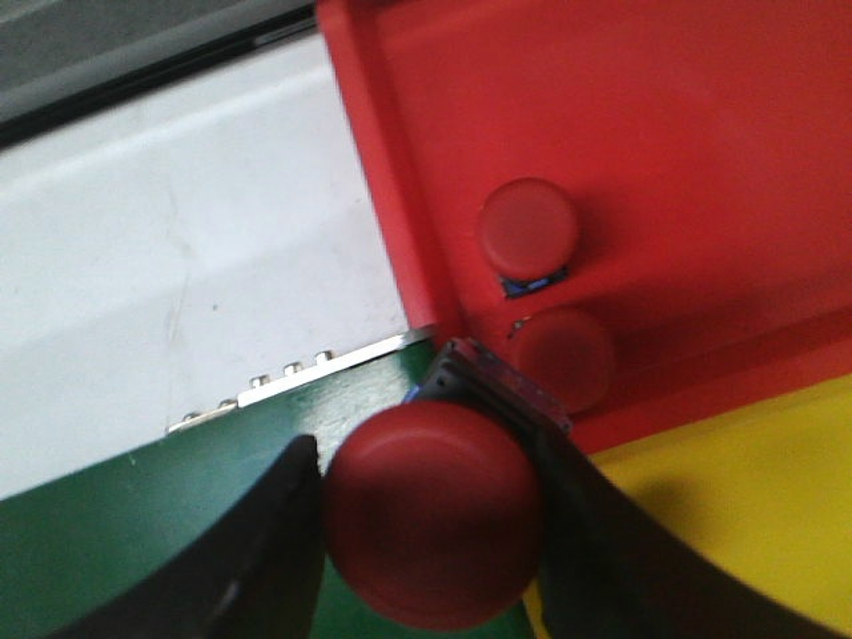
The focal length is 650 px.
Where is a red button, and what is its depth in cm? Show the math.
Location: (433, 499)
Edges: (324, 515), (542, 515)
Size in the image = 542 − 324 = 218 px
Real size ≈ 3.4 cm
Distance from the camera = focal length × real size ÷ size in the image = 650 × 3.4 ÷ 218 = 10.1 cm
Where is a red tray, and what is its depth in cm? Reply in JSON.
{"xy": [690, 120], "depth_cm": 31.1}
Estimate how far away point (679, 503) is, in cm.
29.9
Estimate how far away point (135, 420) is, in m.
0.335
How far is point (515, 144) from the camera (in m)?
0.320
